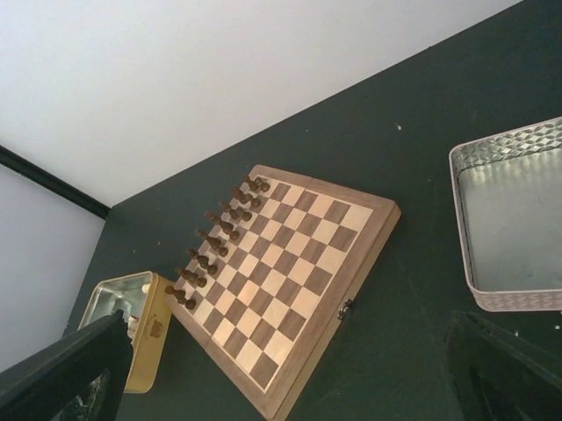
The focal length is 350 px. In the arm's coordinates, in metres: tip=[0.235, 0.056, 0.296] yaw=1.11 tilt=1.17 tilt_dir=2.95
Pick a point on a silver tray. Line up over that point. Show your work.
Silver tray: at (506, 174)
Where the gripper would land: below the picture
Gap right in the picture: about 0.107 m
Gap up in the picture: about 0.230 m
Picture right, in the arm's axes = (cos(yaw), sin(yaw)) = (cos(1.11), sin(1.11)) = (0.445, 0.896)
Picture up, in the arm's axes = (-sin(yaw), cos(yaw)) = (-0.896, 0.445)
Move = gap right * picture right + gap up * picture up = 0.107 * (0.445, 0.896) + 0.230 * (-0.896, 0.445) = (-0.158, 0.198) m
Target = tip + move = (0.235, 0.056) + (-0.158, 0.198) = (0.077, 0.254) m
Distance to move = sqrt((-0.158)^2 + 0.198^2) = 0.253 m
Lined up already (within 0.02 m)? 0.253 >= 0.02, so no
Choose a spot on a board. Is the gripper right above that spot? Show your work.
Board: at (305, 252)
Where the gripper would land: below the picture
Gap right in the picture: about -0.139 m
Gap up in the picture: about 0.199 m
Picture right, in the arm's axes = (cos(yaw), sin(yaw)) = (cos(1.11), sin(1.11)) = (0.445, 0.896)
Picture up, in the arm's axes = (-sin(yaw), cos(yaw)) = (-0.896, 0.445)
Move = gap right * picture right + gap up * picture up = -0.139 * (0.445, 0.896) + 0.199 * (-0.896, 0.445) = (-0.240, -0.036) m
Target = tip + move = (0.235, 0.056) + (-0.240, -0.036) = (-0.005, 0.020) m
Distance to move = sqrt((-0.240)^2 + (-0.036)^2) = 0.243 m
Lined up (within 0.02 m)? 0.243 >= 0.02, so no
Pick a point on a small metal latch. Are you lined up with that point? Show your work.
Small metal latch: at (346, 307)
Where the gripper would land: below the picture
Gap right in the picture: about -0.094 m
Gap up in the picture: about 0.118 m
Picture right, in the arm's axes = (cos(yaw), sin(yaw)) = (cos(1.11), sin(1.11)) = (0.445, 0.896)
Picture up, in the arm's axes = (-sin(yaw), cos(yaw)) = (-0.896, 0.445)
Move = gap right * picture right + gap up * picture up = -0.094 * (0.445, 0.896) + 0.118 * (-0.896, 0.445) = (-0.148, -0.032) m
Target = tip + move = (0.235, 0.056) + (-0.148, -0.032) = (0.087, 0.024) m
Distance to move = sqrt((-0.148)^2 + (-0.032)^2) = 0.151 m
Lined up (within 0.02 m)? 0.151 >= 0.02, so no
